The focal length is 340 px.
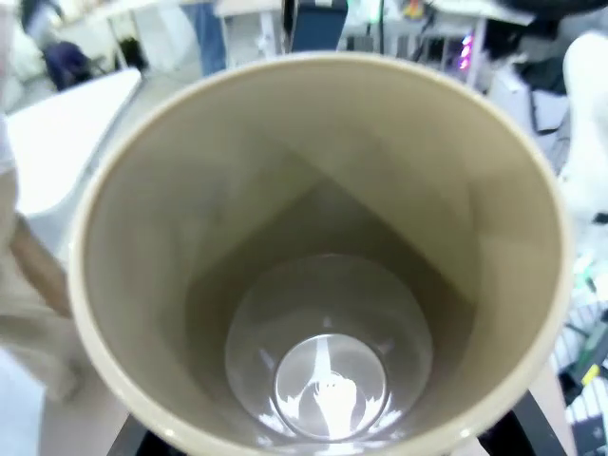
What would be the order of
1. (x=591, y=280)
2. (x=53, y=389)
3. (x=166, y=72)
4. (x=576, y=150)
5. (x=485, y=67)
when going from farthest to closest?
(x=166, y=72) → (x=485, y=67) → (x=591, y=280) → (x=576, y=150) → (x=53, y=389)

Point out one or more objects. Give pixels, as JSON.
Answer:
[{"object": "tumbler", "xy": [322, 285]}]

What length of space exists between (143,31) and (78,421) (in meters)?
3.69

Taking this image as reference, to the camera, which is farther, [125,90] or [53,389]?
[125,90]

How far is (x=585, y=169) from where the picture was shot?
364 mm

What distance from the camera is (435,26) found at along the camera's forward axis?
4.778 feet

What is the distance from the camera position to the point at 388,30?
147.7 cm

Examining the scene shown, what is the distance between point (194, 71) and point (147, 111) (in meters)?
0.75

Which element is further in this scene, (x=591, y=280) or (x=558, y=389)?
(x=591, y=280)

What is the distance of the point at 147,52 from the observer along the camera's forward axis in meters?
3.06

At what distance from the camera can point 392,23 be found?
4.752 feet

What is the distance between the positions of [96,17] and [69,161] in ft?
8.35

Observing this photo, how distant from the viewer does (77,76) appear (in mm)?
2596

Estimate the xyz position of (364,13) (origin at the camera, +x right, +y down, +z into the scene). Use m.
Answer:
(0.318, -1.150, 1.544)

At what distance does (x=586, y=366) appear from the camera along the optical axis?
364mm

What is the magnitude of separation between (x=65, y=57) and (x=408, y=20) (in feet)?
9.76

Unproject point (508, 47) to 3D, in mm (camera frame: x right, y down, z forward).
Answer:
(1427, -1287, 1862)

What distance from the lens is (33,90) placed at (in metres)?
3.68
